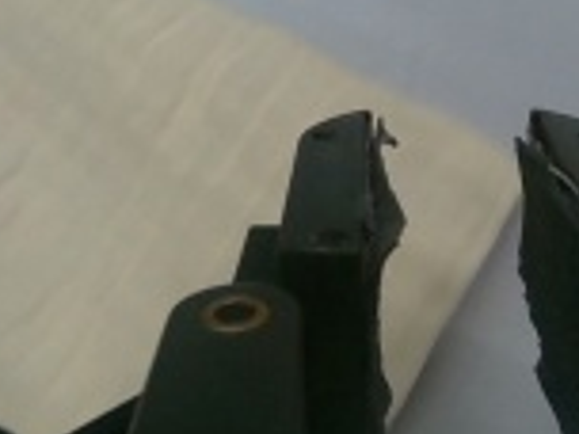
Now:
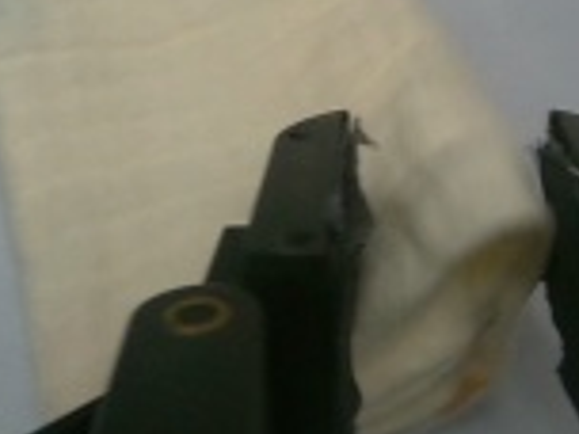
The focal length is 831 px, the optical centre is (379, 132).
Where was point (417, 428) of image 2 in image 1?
out of view
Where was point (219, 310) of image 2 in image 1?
on the gripper
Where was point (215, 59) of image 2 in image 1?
out of view
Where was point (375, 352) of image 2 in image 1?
out of view
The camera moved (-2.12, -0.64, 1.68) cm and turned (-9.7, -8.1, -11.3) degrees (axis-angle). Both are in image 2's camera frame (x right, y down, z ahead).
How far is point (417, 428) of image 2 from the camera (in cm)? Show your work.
Match in image 1: out of view, so can't triangulate
Estimated depth ≈ 12.7 cm
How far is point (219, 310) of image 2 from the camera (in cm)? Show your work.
Match in image 1: it moves with the camera, so can't triangulate
Estimated depth ≈ 7.2 cm
